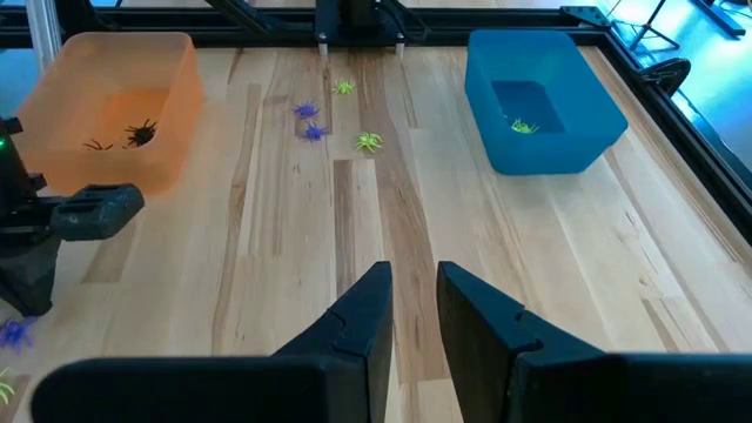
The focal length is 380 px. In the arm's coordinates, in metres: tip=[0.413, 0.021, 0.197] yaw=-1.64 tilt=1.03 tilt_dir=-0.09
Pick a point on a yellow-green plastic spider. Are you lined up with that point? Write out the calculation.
Yellow-green plastic spider: pixel (369, 140)
Where the gripper would land if it went straight down: (388, 417)
Error right in the picture ≈ -0.021 m
Error up in the picture ≈ 0.280 m
Picture right, in the arm's axes = (cos(yaw), sin(yaw)) = (cos(-1.64), sin(-1.64)) = (-0.069, -0.998)
Picture up, in the arm's axes = (-sin(yaw), cos(yaw)) = (0.998, -0.069)
Move = error right × picture right + error up × picture up = -0.021 × (-0.069, -0.998) + 0.280 × (0.998, -0.069) = (0.281, 0.002) m
Target = tip + move = (0.413, 0.021) + (0.281, 0.002) = (0.694, 0.023) m
Distance to move = √(0.281² + 0.002²) = 0.281 m
Lined up (within 0.02 m)? 0.281 ≥ 0.02, so no
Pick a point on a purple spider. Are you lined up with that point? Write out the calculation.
Purple spider: pixel (307, 111)
Where the gripper would land if it went straight down: (388, 417)
Error right in the picture ≈ -0.098 m
Error up in the picture ≈ 0.326 m
Picture right, in the arm's axes = (cos(yaw), sin(yaw)) = (cos(-1.64), sin(-1.64)) = (-0.069, -0.998)
Picture up, in the arm's axes = (-sin(yaw), cos(yaw)) = (0.998, -0.069)
Move = error right × picture right + error up × picture up = -0.098 × (-0.069, -0.998) + 0.326 × (0.998, -0.069) = (0.332, 0.075) m
Target = tip + move = (0.413, 0.021) + (0.332, 0.075) = (0.745, 0.096) m
Distance to move = √(0.332² + 0.075²) = 0.340 m
Lined up (within 0.02 m)? 0.340 ≥ 0.02, so no
